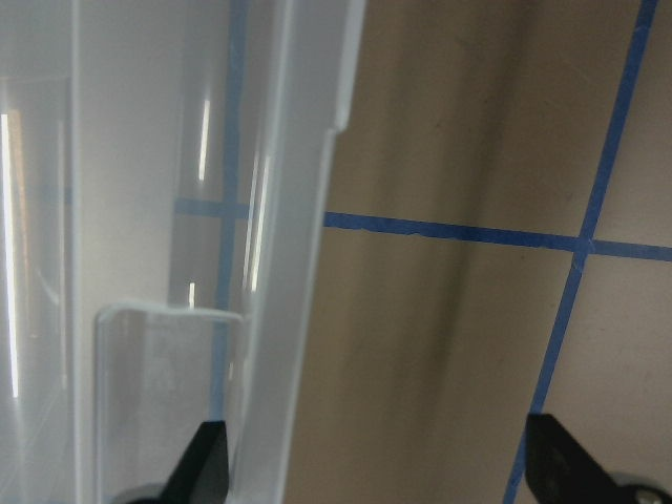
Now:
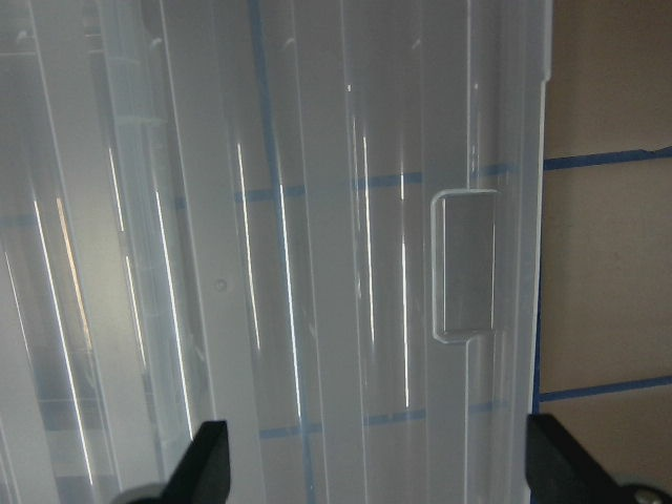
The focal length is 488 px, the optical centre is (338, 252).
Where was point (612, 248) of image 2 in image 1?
[646, 365]
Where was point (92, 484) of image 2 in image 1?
out of view
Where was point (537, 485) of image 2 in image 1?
on the gripper
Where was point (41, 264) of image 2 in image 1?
out of view
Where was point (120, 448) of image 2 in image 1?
out of view
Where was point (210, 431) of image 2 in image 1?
on the gripper
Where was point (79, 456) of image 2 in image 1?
out of view
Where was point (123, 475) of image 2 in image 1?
out of view
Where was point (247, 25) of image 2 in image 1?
out of view
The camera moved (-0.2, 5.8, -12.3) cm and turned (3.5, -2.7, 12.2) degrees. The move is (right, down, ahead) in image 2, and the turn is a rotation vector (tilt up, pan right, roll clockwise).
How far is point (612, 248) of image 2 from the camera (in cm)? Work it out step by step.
Same point in image 1: (646, 365)
Lens distortion: small
With the camera's turn undone = (646, 365) rotated by (-3.5, 2.7, -12.2) degrees = (704, 327)
Disparity in x = 704 - 612 = 92 px
Pixels from centre = 704 - 338 = 366 px
Depth = (focal length × move right - pixels from centre × move ahead) / disparity = (488 × (-0.2) - 366 × (-12.3)) / 92 = (-97.6 - (-4501.8)) / 92 = 4404.2 / 92 = 47.9 cm
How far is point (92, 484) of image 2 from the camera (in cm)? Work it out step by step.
Same point in image 1: out of view, so can't triangulate
Depth ≈ 47.9 cm
